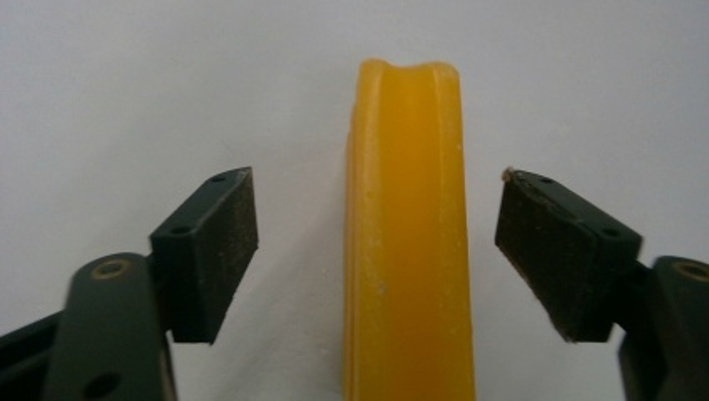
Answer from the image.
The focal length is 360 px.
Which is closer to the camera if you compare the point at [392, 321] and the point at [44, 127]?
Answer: point at [392, 321]
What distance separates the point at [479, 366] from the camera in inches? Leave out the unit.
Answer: 5.9
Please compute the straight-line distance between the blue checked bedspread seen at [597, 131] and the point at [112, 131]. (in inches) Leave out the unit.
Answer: Not found
